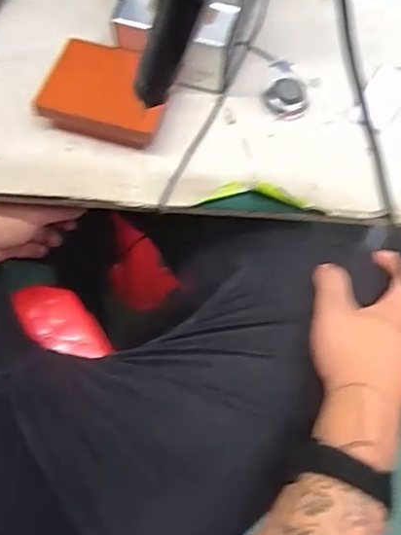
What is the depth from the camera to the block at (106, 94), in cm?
63.6
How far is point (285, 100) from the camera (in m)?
0.639
